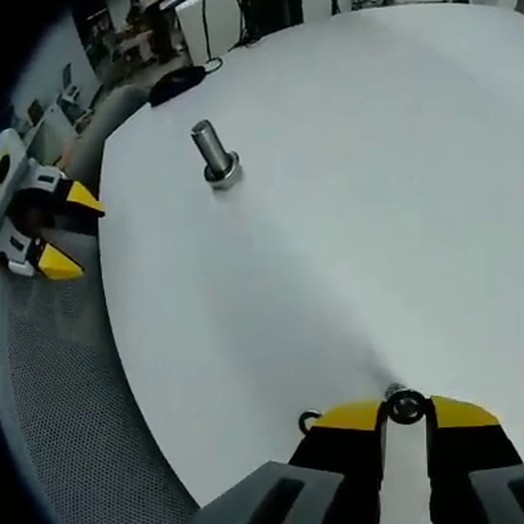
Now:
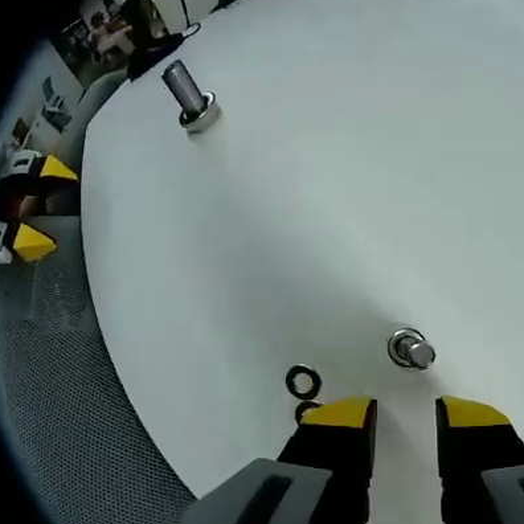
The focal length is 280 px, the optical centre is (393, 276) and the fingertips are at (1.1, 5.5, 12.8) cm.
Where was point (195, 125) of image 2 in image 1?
[219, 182]
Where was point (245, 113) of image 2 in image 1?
[265, 172]
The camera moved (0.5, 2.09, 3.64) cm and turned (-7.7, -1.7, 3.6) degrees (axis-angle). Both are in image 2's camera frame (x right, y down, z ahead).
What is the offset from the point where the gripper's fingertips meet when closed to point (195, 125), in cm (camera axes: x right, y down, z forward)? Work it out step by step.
Match in image 1: (219, 182)
Lens distortion: too large to triangulate
Estimated depth ≈ 15.7 cm
Right of the camera ≈ -16.0 cm
Down from the camera ≈ -12.2 cm
From the fingertips = (right, down, depth) − fingertips = (-16.0, -12.2, 15.7) − (1.1, 5.5, 12.8) = (-17.1, -17.7, 2.9) cm
Between the fingers? no
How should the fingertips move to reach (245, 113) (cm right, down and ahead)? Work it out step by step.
Match in image 1: (265, 172)
Lens distortion: too large to triangulate
Estimated depth ≈ 17.3 cm
Right of the camera ≈ -11.9 cm
Down from the camera ≈ -13.2 cm
From the fingertips = (right, down, depth) − fingertips = (-11.9, -13.2, 17.3) − (1.1, 5.5, 12.8) = (-13.0, -18.7, 4.5) cm
Between the fingers? no
